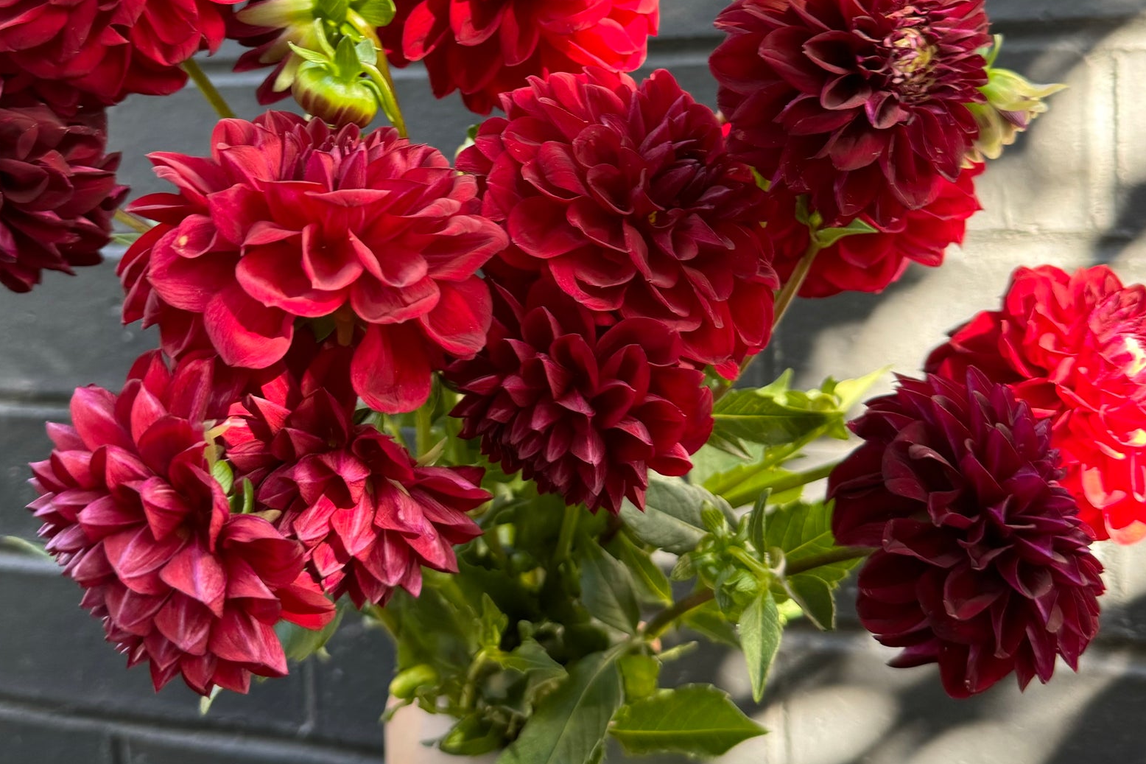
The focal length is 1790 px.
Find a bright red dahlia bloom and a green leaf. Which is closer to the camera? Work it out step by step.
Bright red dahlia bloom: pixel (314, 253), depth ≈ 42.6 cm
Green leaf: pixel (551, 754), depth ≈ 51.2 cm
Compare the depths: 42.6 < 51.2
Closer: bright red dahlia bloom
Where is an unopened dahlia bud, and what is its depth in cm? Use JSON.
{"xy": [317, 24], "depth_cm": 49.9}
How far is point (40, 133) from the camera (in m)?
0.48
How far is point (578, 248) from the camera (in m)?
0.45
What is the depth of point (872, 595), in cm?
45.7
